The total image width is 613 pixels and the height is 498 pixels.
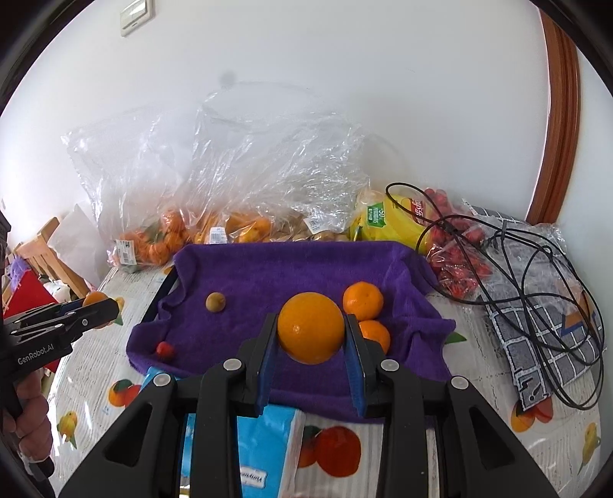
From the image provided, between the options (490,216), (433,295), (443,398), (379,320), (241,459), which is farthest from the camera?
(490,216)

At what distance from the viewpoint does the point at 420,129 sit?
313 millimetres

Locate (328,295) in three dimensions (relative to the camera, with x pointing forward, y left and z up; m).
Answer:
(0.291, -0.021, -0.042)

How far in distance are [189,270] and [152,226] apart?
0.506 feet

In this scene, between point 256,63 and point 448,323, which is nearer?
point 448,323

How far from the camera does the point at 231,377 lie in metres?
0.070

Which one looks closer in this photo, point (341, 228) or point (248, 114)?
point (248, 114)

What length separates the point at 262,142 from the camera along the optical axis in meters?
0.284

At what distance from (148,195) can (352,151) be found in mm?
352

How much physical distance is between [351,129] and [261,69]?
174 millimetres

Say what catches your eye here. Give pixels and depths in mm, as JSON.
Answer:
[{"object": "small red fruit", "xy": [165, 349], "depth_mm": 227}, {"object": "yellow packet", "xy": [395, 222], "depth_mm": 322}]

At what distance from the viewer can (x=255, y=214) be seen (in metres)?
0.342

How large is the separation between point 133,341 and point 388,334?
29.8cm

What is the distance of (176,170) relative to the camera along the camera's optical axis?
357mm

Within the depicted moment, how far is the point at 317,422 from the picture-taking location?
0.185 meters

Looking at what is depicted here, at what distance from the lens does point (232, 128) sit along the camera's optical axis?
249 millimetres

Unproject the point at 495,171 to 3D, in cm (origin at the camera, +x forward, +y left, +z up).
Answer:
(33.1, -36.0, 17.4)

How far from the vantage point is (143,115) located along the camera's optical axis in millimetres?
291
